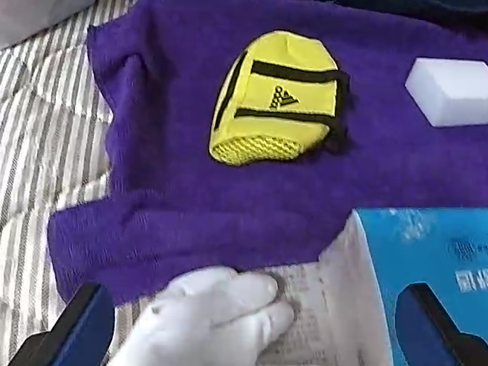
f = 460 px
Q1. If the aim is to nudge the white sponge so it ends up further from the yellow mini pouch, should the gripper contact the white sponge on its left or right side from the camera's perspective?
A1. left

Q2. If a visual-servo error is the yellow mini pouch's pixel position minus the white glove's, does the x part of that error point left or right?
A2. right

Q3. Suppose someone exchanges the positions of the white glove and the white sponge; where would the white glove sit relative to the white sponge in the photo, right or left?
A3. right

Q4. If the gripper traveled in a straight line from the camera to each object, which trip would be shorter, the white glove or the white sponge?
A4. the white glove

